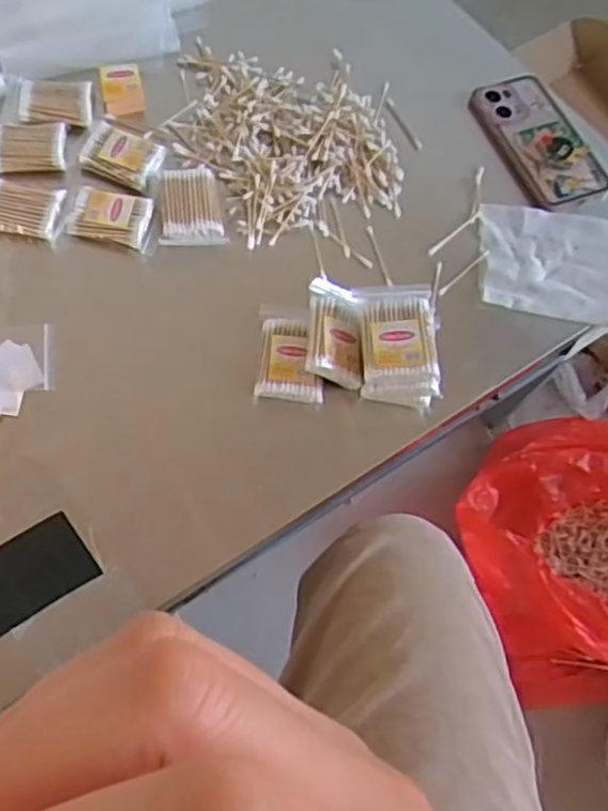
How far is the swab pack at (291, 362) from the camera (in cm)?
65.1
